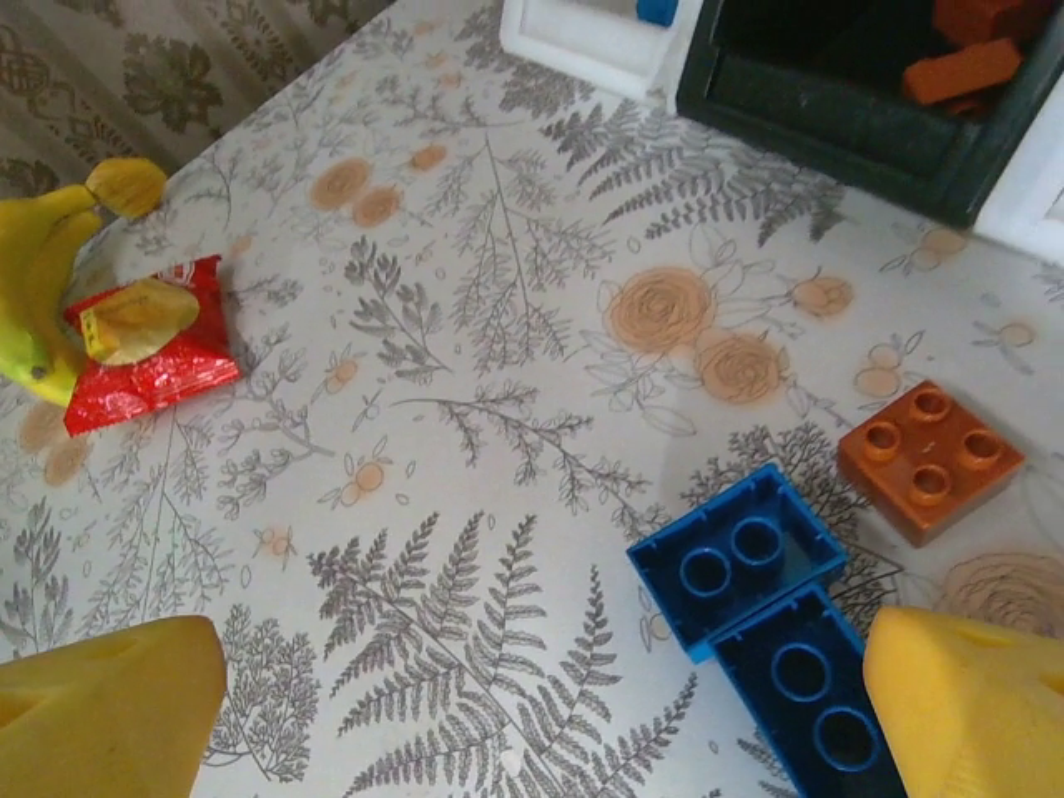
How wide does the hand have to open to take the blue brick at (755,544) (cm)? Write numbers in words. Three centimetres
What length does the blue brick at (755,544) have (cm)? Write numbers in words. Five centimetres
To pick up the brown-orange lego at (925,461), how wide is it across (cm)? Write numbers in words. Three centimetres
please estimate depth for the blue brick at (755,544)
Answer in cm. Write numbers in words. Eighteen centimetres
